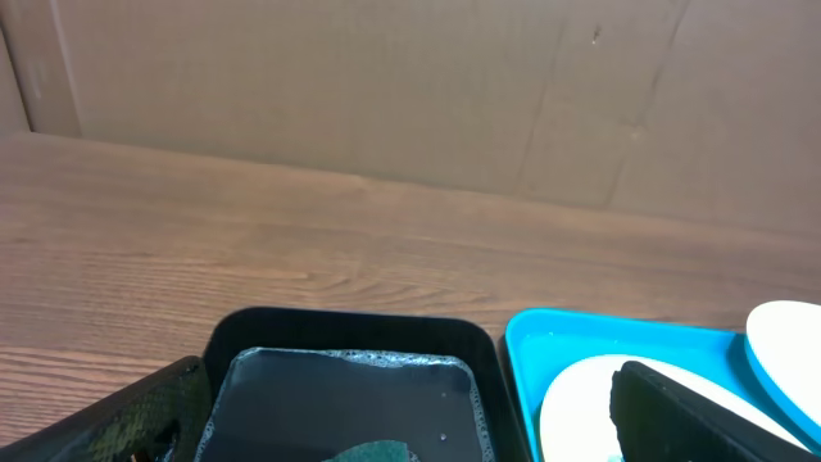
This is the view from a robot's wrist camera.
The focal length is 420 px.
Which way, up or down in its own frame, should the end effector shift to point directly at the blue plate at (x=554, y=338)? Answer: Down.
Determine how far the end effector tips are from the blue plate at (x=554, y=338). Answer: 0.300 meters.
